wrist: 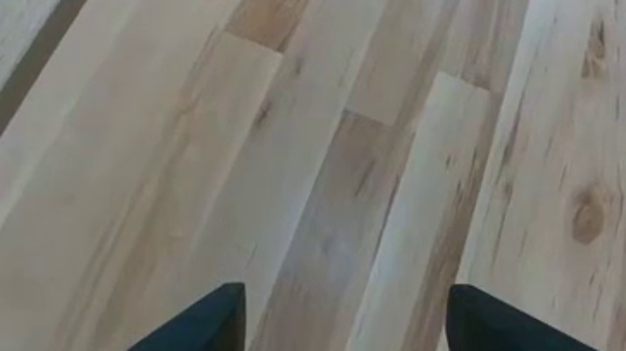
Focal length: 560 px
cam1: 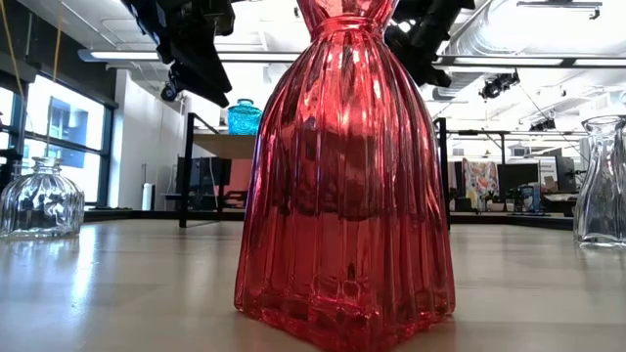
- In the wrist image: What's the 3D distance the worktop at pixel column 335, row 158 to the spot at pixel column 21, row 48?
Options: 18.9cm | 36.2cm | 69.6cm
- 18.9cm
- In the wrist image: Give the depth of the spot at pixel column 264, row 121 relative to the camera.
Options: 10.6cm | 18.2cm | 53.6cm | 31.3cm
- 31.3cm
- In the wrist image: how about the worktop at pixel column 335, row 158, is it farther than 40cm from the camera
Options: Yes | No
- No
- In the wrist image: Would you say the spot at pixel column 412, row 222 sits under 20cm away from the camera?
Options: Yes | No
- No
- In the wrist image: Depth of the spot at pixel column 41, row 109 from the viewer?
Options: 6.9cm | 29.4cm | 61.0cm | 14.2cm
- 29.4cm
